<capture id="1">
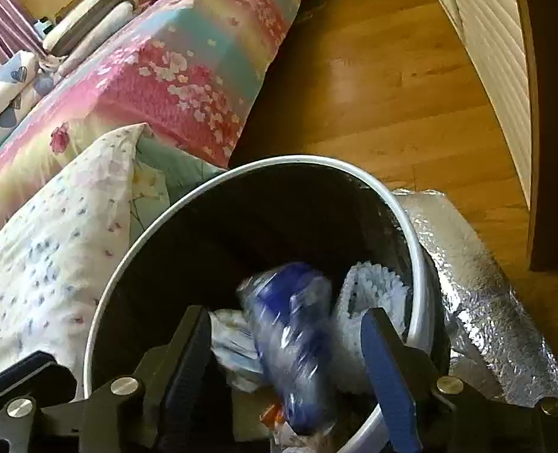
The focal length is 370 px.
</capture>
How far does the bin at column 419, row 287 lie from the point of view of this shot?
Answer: 12.4 cm
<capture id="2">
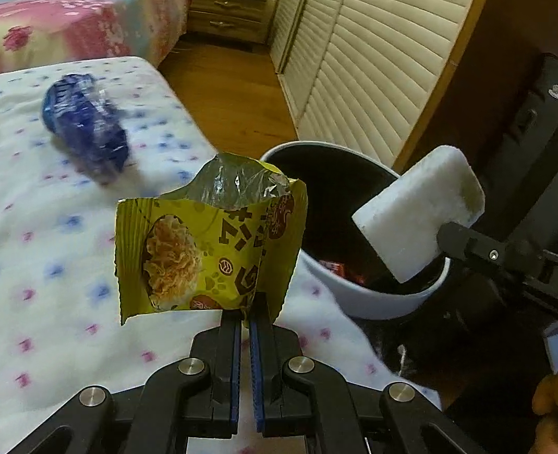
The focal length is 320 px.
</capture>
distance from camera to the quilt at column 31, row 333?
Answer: 11.4 cm
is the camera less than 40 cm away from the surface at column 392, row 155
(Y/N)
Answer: N
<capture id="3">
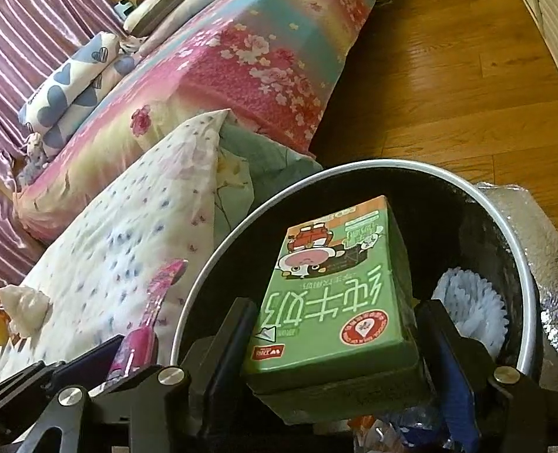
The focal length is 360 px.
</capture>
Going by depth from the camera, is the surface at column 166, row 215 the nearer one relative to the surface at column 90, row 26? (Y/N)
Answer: Y
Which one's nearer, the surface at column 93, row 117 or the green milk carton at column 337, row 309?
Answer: The green milk carton at column 337, row 309
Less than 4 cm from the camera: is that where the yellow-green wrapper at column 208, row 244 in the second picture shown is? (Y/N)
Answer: N
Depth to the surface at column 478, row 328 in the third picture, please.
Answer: 17.0 cm
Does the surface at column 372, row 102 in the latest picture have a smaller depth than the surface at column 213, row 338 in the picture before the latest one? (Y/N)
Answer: N
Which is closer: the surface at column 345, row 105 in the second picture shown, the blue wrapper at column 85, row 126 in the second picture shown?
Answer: The blue wrapper at column 85, row 126 in the second picture shown
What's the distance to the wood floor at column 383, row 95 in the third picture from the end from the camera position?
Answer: 96.7 cm
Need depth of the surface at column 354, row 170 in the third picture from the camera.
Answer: 20.0 cm
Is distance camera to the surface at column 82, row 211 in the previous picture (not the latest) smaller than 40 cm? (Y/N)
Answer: Y
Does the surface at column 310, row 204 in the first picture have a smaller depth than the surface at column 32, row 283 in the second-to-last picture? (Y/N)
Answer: N
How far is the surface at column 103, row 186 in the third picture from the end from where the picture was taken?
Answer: 31.4 cm
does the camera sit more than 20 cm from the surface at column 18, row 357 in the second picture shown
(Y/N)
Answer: N
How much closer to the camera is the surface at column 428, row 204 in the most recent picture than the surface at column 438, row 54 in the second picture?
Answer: 31.1 cm
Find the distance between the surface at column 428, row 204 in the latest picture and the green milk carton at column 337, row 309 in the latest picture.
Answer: 10.9 cm
